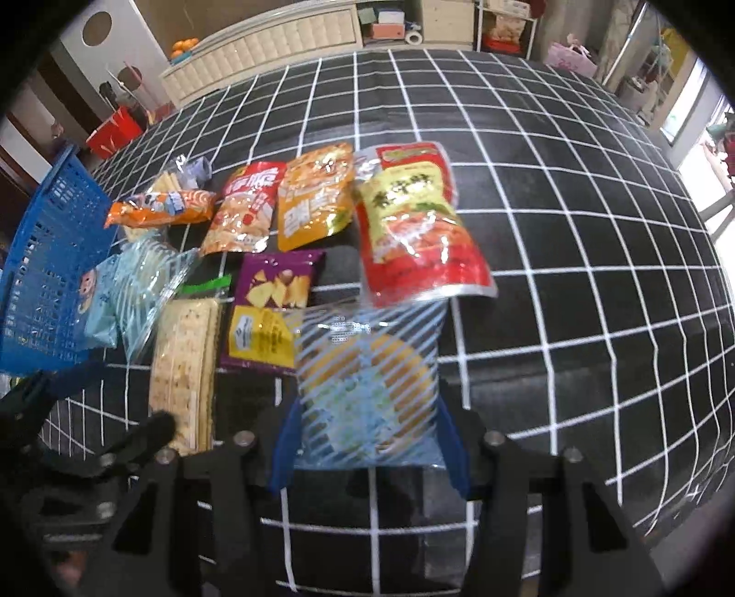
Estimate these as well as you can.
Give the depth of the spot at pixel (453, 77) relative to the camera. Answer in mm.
280 mm
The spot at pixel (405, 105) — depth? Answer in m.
0.260 m
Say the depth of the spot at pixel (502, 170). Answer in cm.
20.9 cm
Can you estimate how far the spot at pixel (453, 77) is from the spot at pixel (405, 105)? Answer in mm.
121 mm
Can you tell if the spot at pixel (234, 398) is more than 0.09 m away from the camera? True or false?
true
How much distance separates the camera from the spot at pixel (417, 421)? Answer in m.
0.101 m
